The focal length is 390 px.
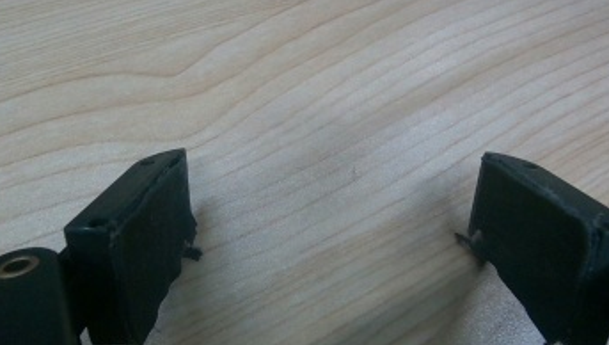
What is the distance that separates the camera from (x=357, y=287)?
106 millimetres

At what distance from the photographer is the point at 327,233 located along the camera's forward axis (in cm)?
11.2

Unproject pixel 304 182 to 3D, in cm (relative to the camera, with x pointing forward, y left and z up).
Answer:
(11.8, 0.0, -0.3)

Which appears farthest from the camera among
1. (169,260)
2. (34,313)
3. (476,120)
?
(476,120)

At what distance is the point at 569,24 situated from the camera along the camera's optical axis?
141 millimetres

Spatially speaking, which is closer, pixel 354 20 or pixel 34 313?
pixel 34 313

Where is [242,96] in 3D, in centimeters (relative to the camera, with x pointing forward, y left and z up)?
(12.8, 2.1, 2.5)

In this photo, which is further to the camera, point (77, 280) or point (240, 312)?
point (240, 312)

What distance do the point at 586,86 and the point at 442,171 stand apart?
0.060 meters

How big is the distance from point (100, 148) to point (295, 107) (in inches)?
2.49

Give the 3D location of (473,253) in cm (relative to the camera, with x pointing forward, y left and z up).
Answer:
(11.0, -4.8, -2.3)

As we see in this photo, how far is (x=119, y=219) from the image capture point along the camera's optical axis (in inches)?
2.52

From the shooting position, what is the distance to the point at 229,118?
0.409 feet

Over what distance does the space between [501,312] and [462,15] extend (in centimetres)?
10.5

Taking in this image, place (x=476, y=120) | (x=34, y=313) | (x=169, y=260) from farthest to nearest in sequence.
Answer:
(x=476, y=120), (x=169, y=260), (x=34, y=313)

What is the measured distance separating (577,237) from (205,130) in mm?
99

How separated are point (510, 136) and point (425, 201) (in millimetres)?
36

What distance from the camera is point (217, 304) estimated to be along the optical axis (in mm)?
103

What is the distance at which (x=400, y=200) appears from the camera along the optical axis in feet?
0.383

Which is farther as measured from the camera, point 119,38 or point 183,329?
point 119,38

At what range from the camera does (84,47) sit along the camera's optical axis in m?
0.136

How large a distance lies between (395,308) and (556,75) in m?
0.097

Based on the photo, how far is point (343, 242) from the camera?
0.365ft
